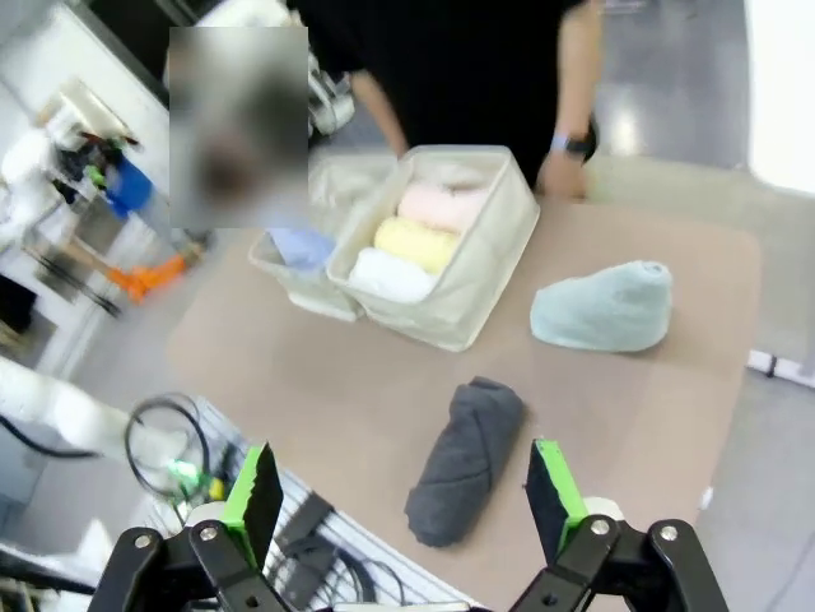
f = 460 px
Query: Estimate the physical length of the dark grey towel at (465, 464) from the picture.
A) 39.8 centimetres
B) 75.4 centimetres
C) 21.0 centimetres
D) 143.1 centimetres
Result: C
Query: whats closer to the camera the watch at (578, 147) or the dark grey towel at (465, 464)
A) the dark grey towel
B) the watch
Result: A
